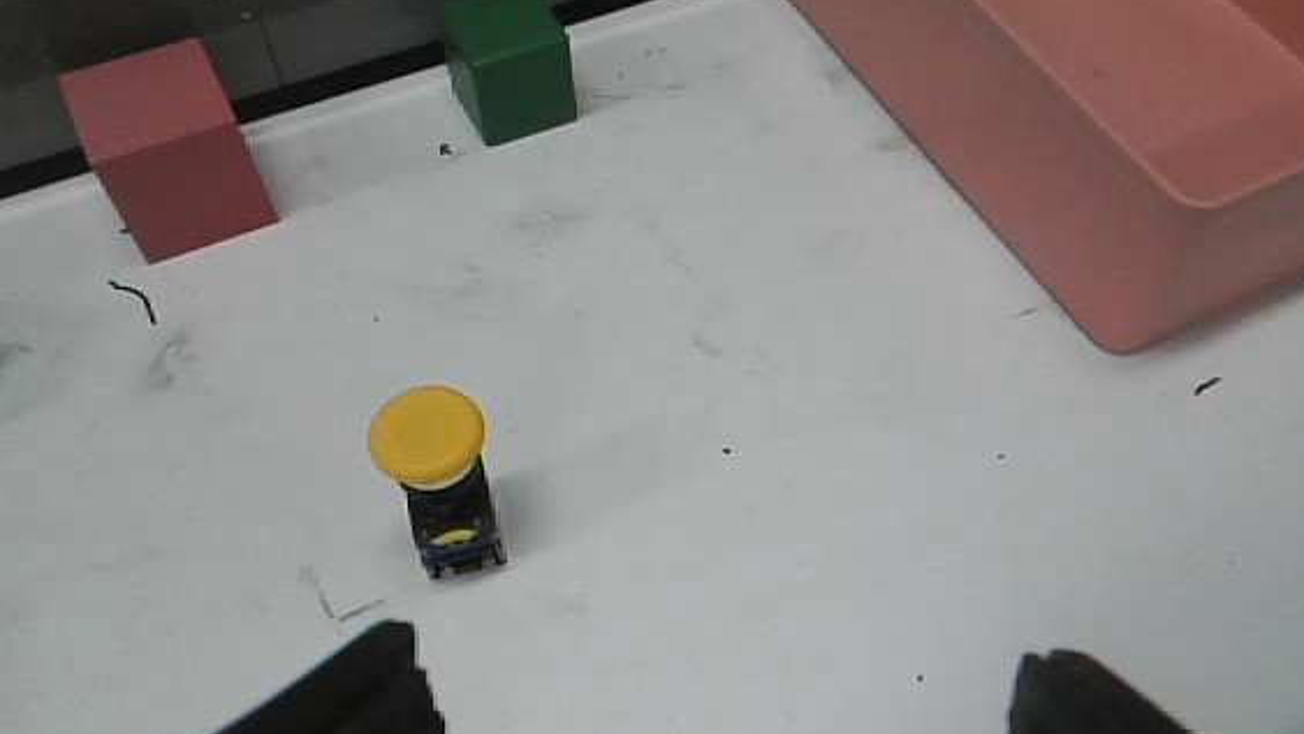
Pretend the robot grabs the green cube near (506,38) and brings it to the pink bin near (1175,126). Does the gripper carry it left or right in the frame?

right

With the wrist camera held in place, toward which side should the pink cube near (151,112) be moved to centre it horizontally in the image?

right

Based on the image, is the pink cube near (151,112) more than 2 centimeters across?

yes

